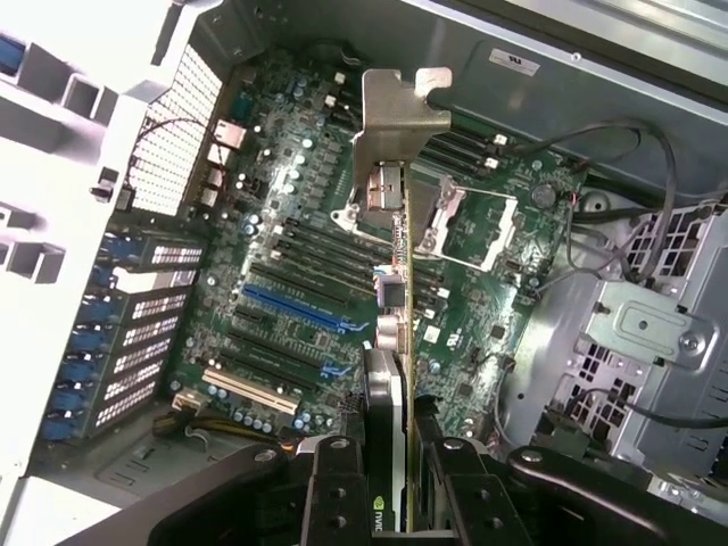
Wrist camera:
lens-to-silver bracket at (635, 321) distance (cm): 31
the silver bracket at (635, 321) actual length (cm): 9
line length the silver bracket at (635, 321) to the motherboard at (281, 321) (cm): 28
width across the silver bracket at (635, 321) (cm): 5
